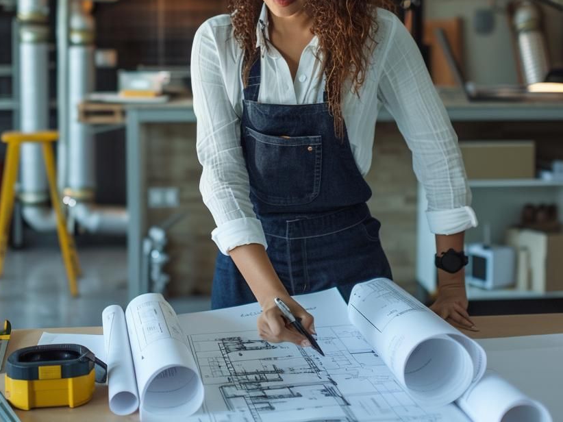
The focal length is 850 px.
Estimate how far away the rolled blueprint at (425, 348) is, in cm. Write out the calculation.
Edges: (351, 289), (478, 381)
Real size ≈ 19.7 cm
Apparent size = sqrt((478 - 351)^2 + (381 - 289)^2) = 157 px
Depth = focal length * real size / apparent size = 850 * 19.7 / 157 = 106.7 cm
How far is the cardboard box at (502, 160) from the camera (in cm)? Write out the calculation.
Edges: (463, 161), (535, 159)
Real size ≈ 31.7 cm
Apparent size = sqrt((535 - 463)^2 + (161 - 159)^2) = 72 px
Depth = focal length * real size / apparent size = 850 * 31.7 / 72 = 374.2 cm
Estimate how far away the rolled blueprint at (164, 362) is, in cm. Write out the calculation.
Edges: (156, 293), (174, 416)
Real size ≈ 15.2 cm
Apparent size = sqrt((174 - 156)^2 + (416 - 293)^2) = 124 px
Depth = focal length * real size / apparent size = 850 * 15.2 / 124 = 104.2 cm
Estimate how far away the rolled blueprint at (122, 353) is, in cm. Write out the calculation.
Edges: (111, 305), (125, 415)
Real size ≈ 14.0 cm
Apparent size = sqrt((125 - 111)^2 + (415 - 305)^2) = 111 px
Depth = focal length * real size / apparent size = 850 * 14.0 / 111 = 107.2 cm
